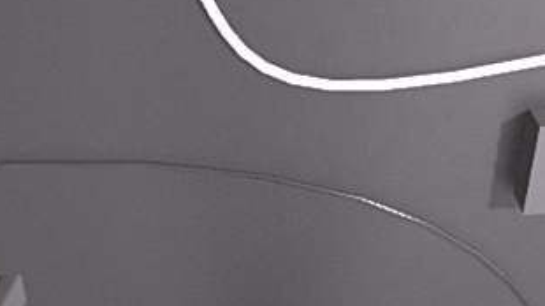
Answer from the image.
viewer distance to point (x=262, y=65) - 31.5 centimeters.
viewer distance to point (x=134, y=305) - 40.1 centimeters.
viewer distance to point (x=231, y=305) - 40.0 centimeters.
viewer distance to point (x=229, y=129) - 33.8 centimeters.
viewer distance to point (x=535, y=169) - 32.6 centimeters.
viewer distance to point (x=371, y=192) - 35.6 centimeters.
